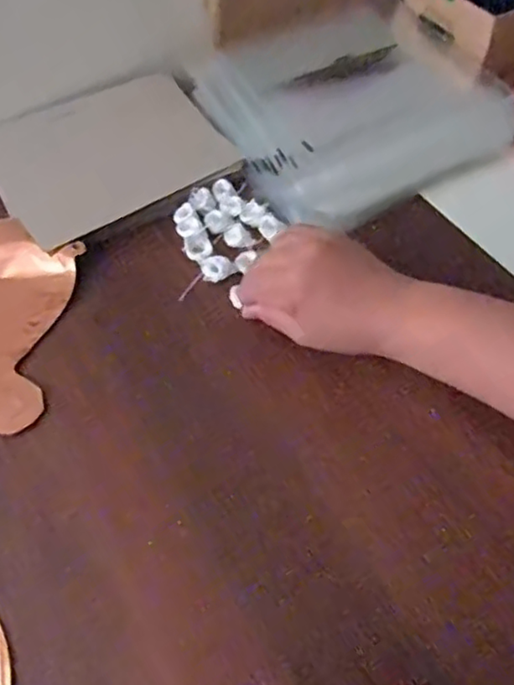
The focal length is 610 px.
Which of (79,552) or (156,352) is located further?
(156,352)

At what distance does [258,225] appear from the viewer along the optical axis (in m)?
0.490

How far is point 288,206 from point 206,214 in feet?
0.216

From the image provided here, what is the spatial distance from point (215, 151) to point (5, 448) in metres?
0.357

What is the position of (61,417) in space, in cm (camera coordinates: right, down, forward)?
(-13.0, 5.0, 39.6)

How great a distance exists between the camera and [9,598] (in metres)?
0.326

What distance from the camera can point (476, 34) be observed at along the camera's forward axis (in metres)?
0.569

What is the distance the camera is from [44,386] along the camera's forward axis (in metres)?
0.407

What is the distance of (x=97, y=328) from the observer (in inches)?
17.24

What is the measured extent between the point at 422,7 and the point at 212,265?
34.5 centimetres

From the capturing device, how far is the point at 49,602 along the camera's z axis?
0.328 m

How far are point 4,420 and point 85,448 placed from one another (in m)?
0.057

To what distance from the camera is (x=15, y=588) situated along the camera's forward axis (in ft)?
1.082

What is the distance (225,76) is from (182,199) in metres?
0.124

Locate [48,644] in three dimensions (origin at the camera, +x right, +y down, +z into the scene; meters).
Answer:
(-0.113, 0.163, 0.315)

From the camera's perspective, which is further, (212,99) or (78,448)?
(212,99)

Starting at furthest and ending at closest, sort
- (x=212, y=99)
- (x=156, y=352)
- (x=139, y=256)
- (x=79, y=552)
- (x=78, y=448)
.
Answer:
(x=212, y=99)
(x=139, y=256)
(x=156, y=352)
(x=78, y=448)
(x=79, y=552)

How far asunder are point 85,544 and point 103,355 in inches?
5.25

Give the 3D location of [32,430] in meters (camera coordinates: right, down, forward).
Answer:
(-0.147, 0.058, 0.389)

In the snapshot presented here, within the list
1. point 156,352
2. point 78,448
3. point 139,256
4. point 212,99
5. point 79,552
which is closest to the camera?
point 79,552

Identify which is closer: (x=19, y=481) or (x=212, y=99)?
(x=19, y=481)

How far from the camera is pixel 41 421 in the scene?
393 millimetres

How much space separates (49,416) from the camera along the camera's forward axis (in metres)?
0.396
